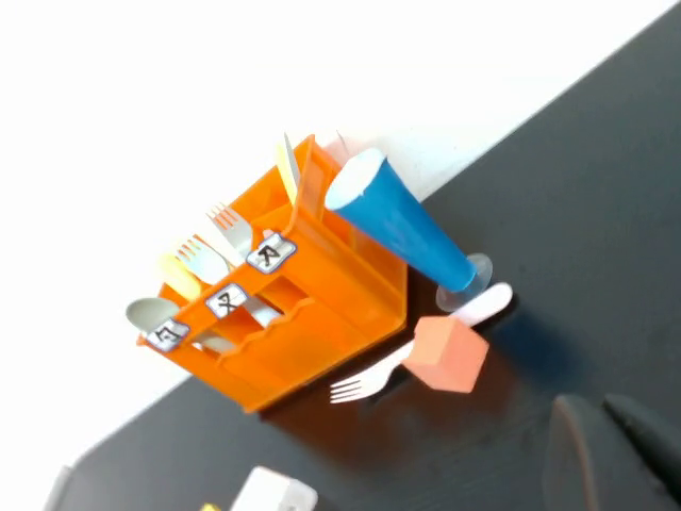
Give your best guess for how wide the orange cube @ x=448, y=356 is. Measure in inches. 1.4 inches.
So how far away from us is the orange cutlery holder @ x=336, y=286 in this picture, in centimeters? 36.2 centimeters.
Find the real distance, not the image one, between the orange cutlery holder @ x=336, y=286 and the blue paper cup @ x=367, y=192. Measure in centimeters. 6.8 centimeters.
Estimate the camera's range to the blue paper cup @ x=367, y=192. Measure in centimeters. 31.8 centimeters.
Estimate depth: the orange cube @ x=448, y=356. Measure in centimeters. 31.5 centimeters.
